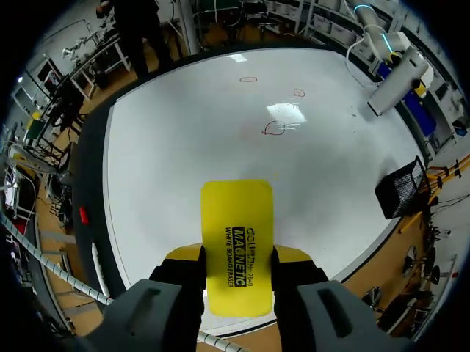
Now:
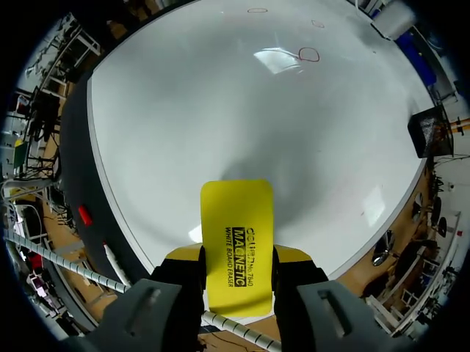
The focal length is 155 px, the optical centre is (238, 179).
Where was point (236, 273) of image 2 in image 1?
moved
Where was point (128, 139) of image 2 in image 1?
[129, 175]
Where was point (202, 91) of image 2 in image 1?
[183, 155]
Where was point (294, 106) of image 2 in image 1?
[244, 177]
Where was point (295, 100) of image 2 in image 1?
[247, 172]
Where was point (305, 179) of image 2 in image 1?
hidden
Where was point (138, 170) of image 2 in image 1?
[131, 199]
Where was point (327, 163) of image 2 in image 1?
hidden
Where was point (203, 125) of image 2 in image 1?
[177, 181]
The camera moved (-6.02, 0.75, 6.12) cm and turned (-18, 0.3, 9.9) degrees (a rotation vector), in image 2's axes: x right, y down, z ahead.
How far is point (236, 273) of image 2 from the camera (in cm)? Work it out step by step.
In image 1: it moved, so can't triangulate
Estimated depth ≈ 8.5 cm
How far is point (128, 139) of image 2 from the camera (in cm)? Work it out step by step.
In image 1: (129, 175)
Lens distortion: too large to triangulate
Estimated depth ≈ 15.9 cm
